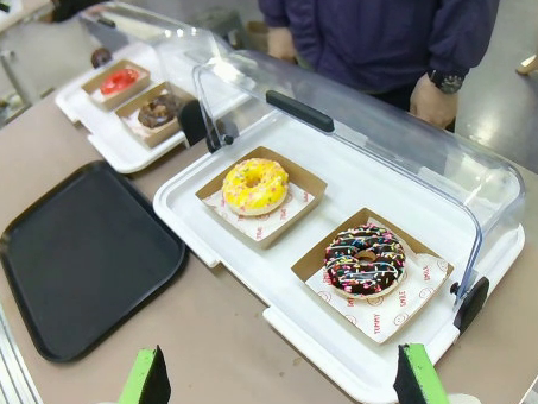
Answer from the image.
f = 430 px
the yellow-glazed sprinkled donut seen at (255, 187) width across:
9 cm
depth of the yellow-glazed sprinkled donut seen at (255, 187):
58 cm
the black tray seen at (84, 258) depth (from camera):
59 cm
